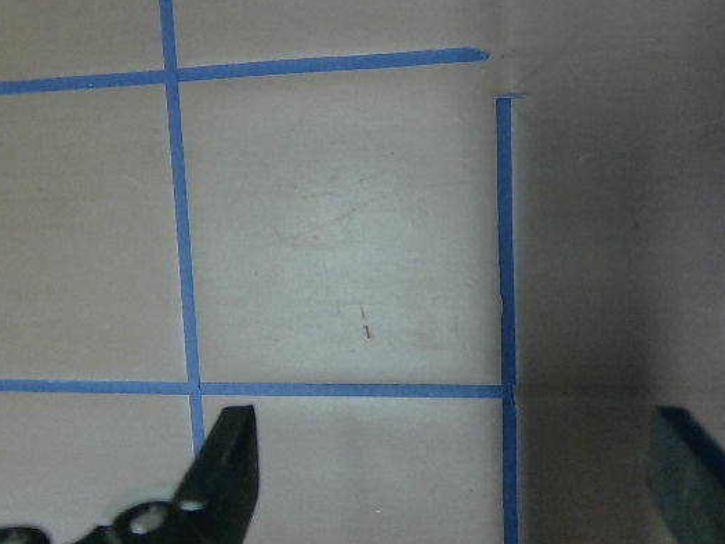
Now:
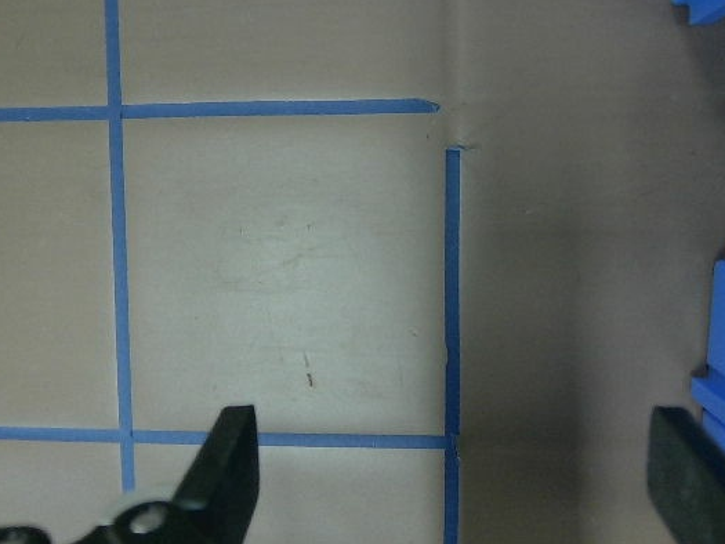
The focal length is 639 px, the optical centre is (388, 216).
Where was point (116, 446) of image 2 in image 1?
[185, 398]
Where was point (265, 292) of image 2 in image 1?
[321, 246]
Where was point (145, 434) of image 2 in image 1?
[212, 386]
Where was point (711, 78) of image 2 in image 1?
out of view
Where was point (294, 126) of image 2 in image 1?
[344, 81]
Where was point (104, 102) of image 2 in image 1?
[160, 66]
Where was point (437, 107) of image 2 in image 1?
[486, 55]
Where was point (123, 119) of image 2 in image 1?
[179, 82]
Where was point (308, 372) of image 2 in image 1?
[365, 324]
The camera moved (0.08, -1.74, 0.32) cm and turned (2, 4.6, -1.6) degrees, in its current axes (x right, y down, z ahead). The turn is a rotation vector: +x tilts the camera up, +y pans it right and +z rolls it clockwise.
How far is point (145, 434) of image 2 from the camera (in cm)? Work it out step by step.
Match in image 1: (212, 386)
Lens distortion: small
Without the rotation = (212, 386) rotated by (-2, -4.6, 1.6) degrees = (148, 409)
Shift in y = 409 − 434 = -25 px
Pixels from centre = 409 − 216 = 193 px
Depth = (focal length × move down − pixels from centre × move ahead) ÷ shift = (639 × (-1.74) − 193 × 0.32) ÷ (-25) = (-1111.86 − 61.76) ÷ (-25) = -1173.62 ÷ (-25) = 46.9 cm
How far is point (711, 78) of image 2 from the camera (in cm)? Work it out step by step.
Match in image 1: out of view, so can't triangulate
Depth ≈ 42.2 cm
